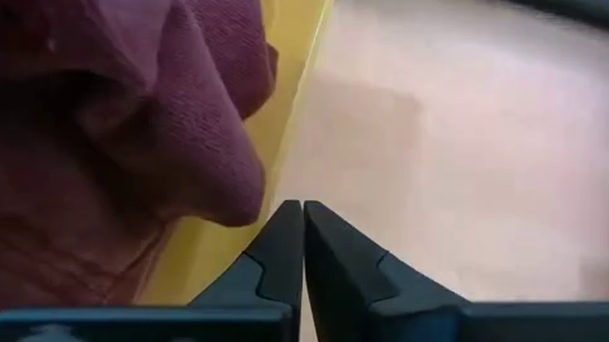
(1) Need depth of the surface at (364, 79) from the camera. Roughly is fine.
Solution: roughly 7 in
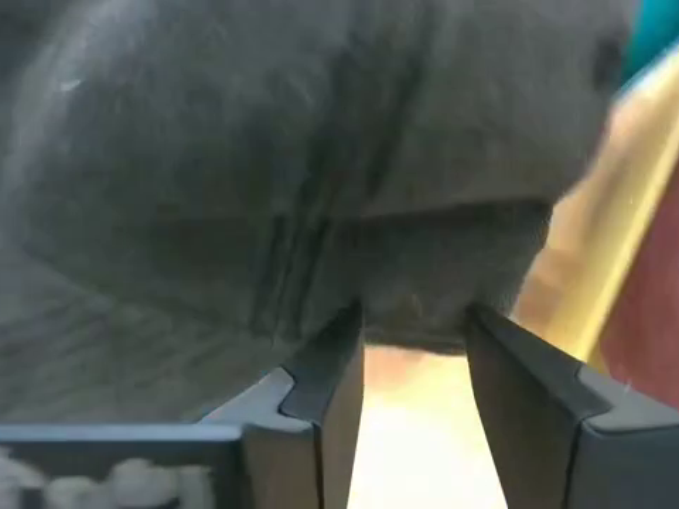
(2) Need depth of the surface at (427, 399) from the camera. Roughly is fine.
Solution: roughly 7 in
